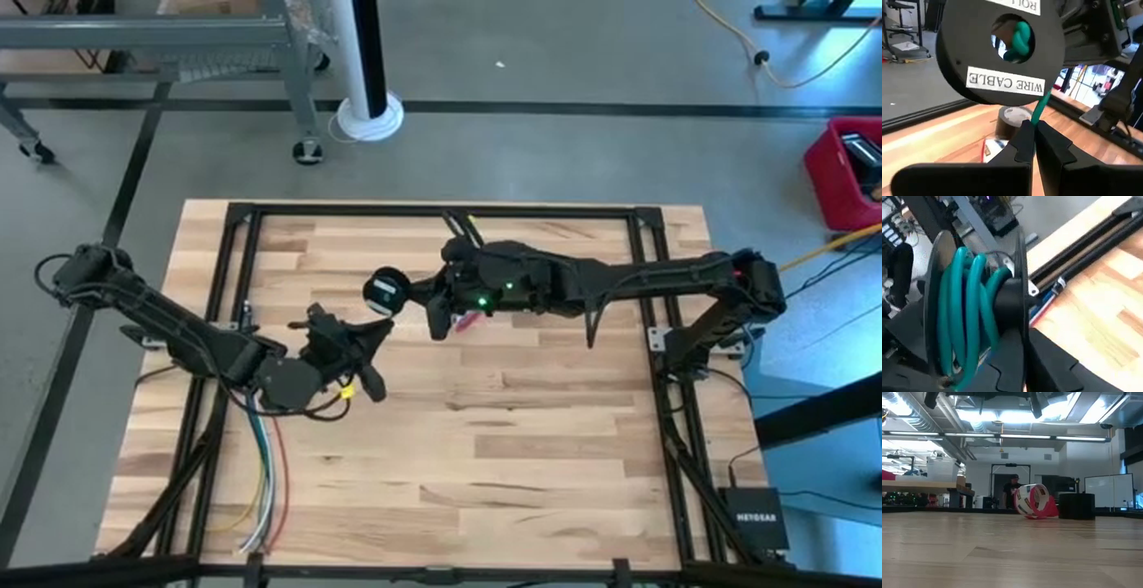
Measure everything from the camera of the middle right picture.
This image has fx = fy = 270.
Judging from the image, how far is pixel [1054, 258] from pixel [1030, 264]?
a. 81 millimetres
b. 124 millimetres
=> a
Would you say pixel [1129, 258] is behind pixel [1054, 258], depth-wise, from the camera's view?
a. Yes
b. No
=> b
i need the depth for pixel [1030, 264]
a. 313 millimetres
b. 674 millimetres
c. 145 millimetres
=> b
what depth is pixel [1052, 252] at
a. 352 millimetres
b. 657 millimetres
c. 1229 millimetres
=> b
Is pixel [1014, 237] more distant from the camera than 1000 millimetres?
a. Yes
b. No
=> a
